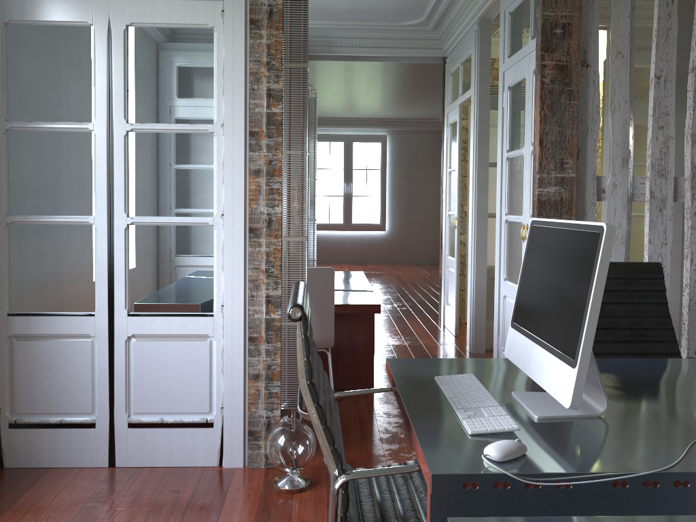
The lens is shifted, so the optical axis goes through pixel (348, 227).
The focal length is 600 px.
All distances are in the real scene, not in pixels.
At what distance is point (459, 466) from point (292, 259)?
68.1 inches

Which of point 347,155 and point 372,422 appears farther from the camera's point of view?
point 347,155

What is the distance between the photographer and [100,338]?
2.81 metres

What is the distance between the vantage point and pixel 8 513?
7.90ft

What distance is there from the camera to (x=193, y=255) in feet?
9.27

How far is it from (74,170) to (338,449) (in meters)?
2.04

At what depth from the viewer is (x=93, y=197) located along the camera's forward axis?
280cm

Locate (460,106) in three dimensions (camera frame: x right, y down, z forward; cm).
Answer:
(106, -114, 568)

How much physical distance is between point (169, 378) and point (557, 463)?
2.07 m

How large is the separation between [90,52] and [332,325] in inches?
70.9

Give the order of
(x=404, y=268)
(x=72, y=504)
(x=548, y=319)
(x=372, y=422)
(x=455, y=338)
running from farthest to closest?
(x=404, y=268) → (x=455, y=338) → (x=372, y=422) → (x=72, y=504) → (x=548, y=319)

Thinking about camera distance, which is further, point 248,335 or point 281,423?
point 248,335

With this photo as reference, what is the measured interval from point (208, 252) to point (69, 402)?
96cm

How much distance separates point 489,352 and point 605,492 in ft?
13.3

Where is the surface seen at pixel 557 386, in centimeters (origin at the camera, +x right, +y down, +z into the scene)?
(48, 37, 140)

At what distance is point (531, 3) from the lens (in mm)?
3661

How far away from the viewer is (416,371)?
1873 mm

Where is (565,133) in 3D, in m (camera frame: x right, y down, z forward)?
(0.99, -0.43, 2.74)

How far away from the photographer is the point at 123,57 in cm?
276

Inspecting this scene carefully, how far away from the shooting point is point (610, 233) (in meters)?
1.30

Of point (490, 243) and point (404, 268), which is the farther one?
point (404, 268)

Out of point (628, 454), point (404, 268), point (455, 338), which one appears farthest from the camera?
point (404, 268)

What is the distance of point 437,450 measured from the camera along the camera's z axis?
127cm
